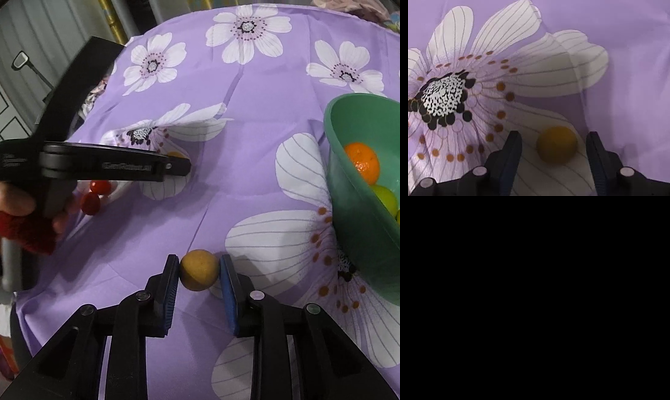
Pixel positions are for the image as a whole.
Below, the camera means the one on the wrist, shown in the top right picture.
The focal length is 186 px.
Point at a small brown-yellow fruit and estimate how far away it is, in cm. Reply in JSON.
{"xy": [557, 144], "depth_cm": 10.9}
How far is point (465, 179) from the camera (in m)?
0.067
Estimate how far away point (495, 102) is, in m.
0.113
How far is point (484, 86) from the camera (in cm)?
10.9
